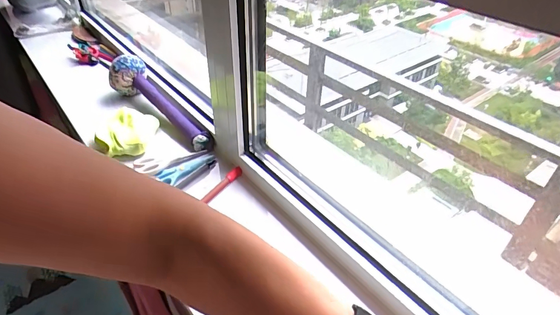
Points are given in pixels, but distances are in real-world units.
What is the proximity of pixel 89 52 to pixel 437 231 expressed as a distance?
1173mm

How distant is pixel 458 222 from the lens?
4.057 feet

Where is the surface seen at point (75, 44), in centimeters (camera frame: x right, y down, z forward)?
(-54.1, -29.9, 97.5)

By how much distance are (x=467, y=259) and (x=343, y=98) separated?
0.706 metres

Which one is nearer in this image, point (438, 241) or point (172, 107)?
point (172, 107)

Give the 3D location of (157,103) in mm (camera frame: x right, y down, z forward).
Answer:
(-241, -106, 733)

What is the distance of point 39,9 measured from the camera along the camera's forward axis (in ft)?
3.794

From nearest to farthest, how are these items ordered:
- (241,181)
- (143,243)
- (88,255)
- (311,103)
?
1. (88,255)
2. (143,243)
3. (241,181)
4. (311,103)

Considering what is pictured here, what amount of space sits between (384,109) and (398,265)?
102.6 cm

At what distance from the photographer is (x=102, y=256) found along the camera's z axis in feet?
0.754

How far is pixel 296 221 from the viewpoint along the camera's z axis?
21.29 inches

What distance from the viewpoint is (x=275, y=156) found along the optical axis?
620 mm

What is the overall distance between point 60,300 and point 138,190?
4.785 feet

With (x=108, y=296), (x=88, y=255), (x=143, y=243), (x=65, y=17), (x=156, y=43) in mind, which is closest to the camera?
(x=88, y=255)

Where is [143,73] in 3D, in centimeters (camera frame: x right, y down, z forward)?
(-28.7, -17.7, 78.4)

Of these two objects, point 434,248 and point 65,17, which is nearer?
point 65,17

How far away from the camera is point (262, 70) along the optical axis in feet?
2.446

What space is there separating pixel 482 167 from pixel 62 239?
48.25 inches

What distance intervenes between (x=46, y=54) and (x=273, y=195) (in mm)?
802

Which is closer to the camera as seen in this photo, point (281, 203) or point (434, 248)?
point (281, 203)

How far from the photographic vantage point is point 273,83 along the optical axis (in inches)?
67.21

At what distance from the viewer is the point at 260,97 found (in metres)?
0.748

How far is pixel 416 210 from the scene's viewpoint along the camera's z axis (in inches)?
50.18
